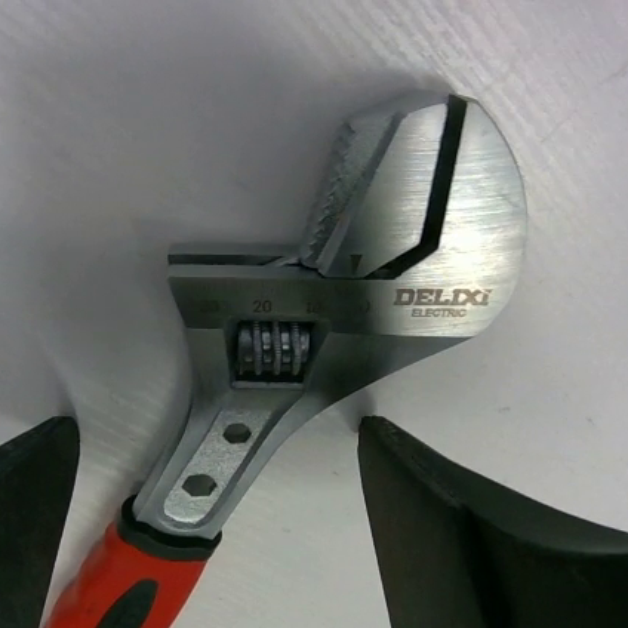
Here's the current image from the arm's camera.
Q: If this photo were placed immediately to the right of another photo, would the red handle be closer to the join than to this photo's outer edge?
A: yes
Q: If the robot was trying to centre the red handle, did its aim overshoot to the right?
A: yes
